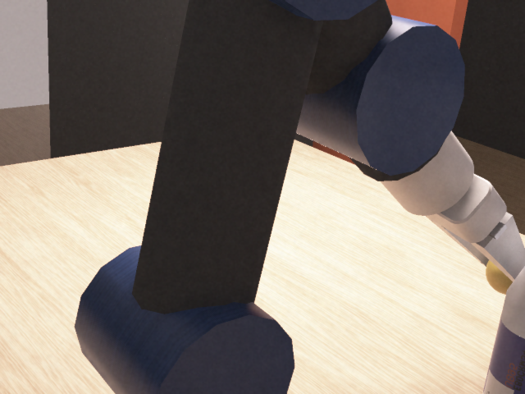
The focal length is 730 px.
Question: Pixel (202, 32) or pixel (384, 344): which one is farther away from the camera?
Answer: pixel (384, 344)

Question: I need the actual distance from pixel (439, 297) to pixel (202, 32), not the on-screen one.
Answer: 57.9 cm

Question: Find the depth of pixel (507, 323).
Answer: 60.1 cm

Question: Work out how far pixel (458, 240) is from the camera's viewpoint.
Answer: 68.9 cm

